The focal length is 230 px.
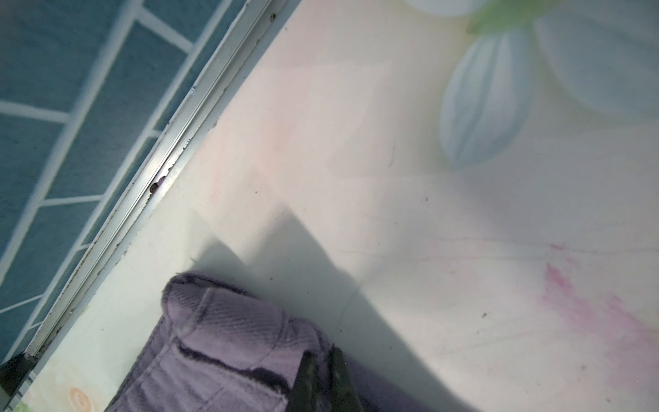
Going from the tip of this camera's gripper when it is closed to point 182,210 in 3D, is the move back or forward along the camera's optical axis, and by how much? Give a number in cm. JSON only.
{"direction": "forward", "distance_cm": 2.9}

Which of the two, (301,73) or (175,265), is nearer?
(301,73)

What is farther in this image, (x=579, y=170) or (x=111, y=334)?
(x=111, y=334)

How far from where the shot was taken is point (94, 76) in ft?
0.371

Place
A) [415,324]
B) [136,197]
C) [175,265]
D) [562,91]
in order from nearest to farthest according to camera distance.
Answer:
[562,91], [415,324], [175,265], [136,197]

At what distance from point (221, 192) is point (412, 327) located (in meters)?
0.110

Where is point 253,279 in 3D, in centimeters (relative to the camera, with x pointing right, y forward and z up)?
(-3.6, 12.0, -3.1)

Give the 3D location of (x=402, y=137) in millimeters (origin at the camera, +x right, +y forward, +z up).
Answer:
(32, 93, 30)

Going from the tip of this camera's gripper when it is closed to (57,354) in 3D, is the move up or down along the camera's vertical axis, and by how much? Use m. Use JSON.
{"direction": "down", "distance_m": 0.046}

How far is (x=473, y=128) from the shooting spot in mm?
87

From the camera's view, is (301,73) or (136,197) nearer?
(301,73)

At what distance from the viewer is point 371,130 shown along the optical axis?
0.313ft

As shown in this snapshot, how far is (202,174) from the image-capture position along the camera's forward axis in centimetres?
11.8

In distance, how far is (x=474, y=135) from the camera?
0.286ft

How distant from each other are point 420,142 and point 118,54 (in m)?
0.148

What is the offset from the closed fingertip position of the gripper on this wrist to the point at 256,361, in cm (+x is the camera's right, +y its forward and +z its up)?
(-2.8, 0.2, -0.6)

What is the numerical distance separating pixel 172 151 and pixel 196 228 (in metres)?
0.086

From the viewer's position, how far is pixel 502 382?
10.0 cm

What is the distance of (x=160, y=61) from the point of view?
0.424 ft

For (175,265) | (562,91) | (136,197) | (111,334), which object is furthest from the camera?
(136,197)

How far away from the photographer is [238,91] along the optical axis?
106 mm

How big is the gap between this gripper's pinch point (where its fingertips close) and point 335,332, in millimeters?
20

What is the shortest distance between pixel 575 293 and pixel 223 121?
16.1 centimetres

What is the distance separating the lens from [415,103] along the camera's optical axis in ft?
0.295

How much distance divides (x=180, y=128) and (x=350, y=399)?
7.43 inches

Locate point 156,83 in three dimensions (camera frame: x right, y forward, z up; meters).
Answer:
(-0.100, 0.137, 0.074)

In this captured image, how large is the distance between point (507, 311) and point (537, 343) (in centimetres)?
1.7
